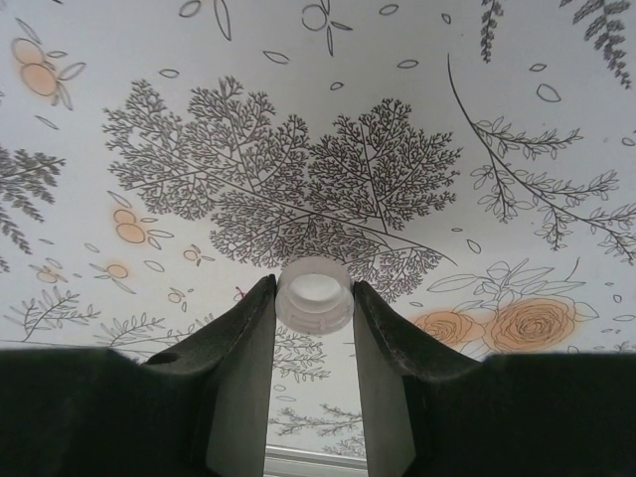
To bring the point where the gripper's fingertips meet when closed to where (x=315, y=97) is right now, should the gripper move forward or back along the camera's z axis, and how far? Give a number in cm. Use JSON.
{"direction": "back", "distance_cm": 2.9}

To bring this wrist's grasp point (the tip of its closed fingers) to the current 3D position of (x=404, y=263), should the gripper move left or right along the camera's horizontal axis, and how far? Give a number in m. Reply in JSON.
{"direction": "right", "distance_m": 0.036}

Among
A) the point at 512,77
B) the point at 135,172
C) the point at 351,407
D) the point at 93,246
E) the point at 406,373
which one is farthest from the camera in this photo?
the point at 351,407

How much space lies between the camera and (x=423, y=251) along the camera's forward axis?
0.15 meters

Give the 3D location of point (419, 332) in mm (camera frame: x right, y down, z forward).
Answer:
(24, 23, 94)

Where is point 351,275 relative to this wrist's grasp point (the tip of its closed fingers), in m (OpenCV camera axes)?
(0.015, -0.003, 0.015)

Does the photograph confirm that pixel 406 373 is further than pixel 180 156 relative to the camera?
No

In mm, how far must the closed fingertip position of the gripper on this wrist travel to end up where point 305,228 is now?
23

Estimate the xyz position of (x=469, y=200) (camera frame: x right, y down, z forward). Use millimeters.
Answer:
(54, -13, 140)

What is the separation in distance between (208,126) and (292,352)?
0.393ft

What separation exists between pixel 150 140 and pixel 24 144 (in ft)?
0.15

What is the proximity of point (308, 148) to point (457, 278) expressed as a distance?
0.08m

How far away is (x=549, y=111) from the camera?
0.12 meters

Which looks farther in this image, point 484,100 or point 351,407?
point 351,407

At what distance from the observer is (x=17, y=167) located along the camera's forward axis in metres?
0.14

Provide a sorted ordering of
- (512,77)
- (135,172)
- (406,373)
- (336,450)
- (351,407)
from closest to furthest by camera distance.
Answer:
(406,373), (512,77), (135,172), (351,407), (336,450)

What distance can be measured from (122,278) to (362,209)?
0.359 feet

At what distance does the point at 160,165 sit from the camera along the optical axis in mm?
136

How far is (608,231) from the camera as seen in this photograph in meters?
0.14

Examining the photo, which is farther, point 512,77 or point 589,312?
point 589,312

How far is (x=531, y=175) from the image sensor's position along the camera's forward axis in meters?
0.13

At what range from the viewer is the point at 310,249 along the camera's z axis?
0.16 m

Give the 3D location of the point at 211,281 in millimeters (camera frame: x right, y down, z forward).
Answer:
(-47, 19, 169)

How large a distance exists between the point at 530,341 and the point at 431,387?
0.556ft

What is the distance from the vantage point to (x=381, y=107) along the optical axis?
12.1 centimetres

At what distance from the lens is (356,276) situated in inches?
6.47

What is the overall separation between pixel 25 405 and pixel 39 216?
14.9 cm
